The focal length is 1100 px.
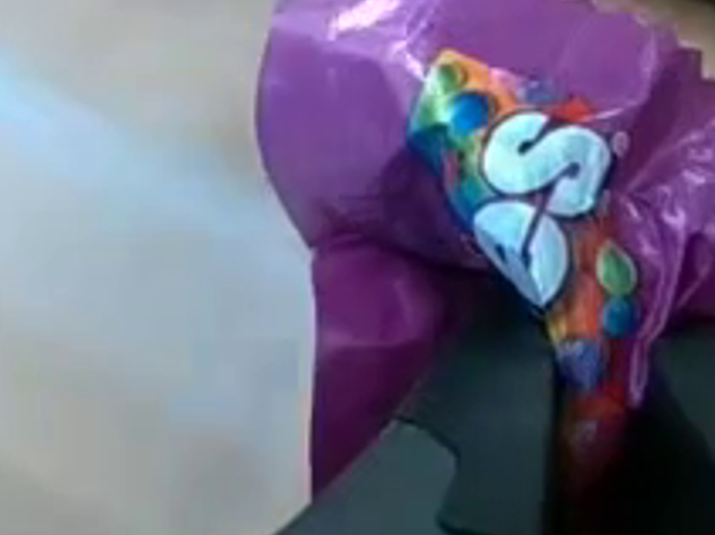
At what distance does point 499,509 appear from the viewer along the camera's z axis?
0.064 metres

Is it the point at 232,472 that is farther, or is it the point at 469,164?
the point at 232,472

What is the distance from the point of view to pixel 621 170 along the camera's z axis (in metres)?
0.093

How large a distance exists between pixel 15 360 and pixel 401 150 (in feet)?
1.253

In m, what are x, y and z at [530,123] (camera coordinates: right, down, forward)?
(0.015, -0.013, 0.094)

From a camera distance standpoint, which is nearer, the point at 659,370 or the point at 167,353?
the point at 659,370

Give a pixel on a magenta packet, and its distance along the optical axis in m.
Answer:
[540, 208], 0.091 m

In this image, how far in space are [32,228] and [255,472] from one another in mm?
152

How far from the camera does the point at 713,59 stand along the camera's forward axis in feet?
2.188

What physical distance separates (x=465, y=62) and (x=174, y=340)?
0.381 meters

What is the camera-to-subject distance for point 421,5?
10.4 centimetres

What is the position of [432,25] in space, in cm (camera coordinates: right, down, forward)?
(0.7, -2.3, 10.2)

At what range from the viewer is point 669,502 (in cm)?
7.7

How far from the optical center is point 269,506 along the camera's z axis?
1.396 ft

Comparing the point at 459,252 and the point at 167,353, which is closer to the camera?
the point at 459,252

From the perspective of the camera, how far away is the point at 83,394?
1.461 ft

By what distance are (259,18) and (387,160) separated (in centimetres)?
53.9

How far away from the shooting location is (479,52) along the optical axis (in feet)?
0.327
